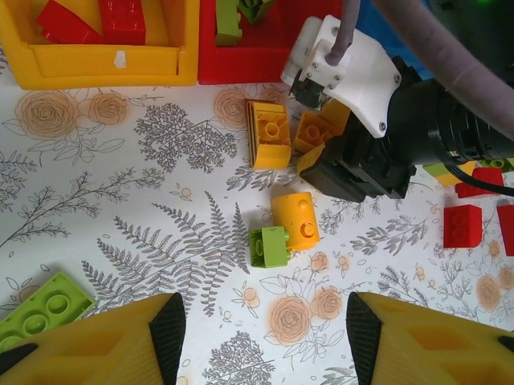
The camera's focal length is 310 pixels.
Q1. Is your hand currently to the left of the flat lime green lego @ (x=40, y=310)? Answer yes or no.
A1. no

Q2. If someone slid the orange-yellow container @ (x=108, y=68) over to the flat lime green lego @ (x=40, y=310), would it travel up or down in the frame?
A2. down

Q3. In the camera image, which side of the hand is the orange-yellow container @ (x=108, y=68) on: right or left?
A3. left

